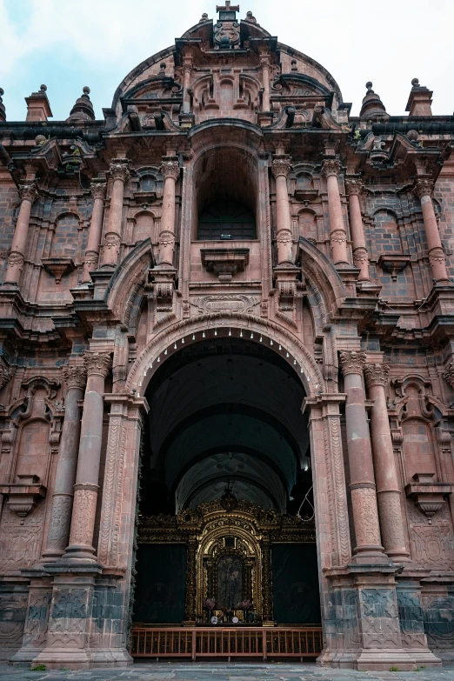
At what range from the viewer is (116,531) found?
1334cm

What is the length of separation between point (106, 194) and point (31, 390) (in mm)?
6613

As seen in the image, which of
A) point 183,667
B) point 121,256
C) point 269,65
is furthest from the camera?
point 269,65

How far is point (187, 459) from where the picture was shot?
28.4 metres

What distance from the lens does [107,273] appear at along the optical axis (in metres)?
15.7

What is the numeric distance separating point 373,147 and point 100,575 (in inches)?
613

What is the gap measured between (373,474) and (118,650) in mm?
6715

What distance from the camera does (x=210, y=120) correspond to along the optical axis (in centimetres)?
1822

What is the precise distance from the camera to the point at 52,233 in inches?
744

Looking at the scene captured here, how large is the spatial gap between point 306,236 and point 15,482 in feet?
34.9

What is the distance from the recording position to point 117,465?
13883mm

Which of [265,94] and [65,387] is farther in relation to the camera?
[265,94]

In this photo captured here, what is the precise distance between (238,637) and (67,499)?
22.2ft

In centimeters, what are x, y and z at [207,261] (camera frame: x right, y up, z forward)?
(-54, 220, 1636)

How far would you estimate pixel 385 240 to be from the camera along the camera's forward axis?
1853 centimetres

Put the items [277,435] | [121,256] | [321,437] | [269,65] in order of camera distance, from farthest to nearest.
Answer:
[277,435]
[269,65]
[121,256]
[321,437]

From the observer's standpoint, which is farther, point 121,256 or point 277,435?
point 277,435

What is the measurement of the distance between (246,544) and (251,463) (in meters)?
7.08

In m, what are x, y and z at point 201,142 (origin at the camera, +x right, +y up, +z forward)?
(-0.81, 6.25, 18.58)

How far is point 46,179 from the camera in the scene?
63.6 ft

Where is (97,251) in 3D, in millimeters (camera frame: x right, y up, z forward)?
(-3861, 2652, 17609)

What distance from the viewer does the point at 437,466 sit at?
15.1m
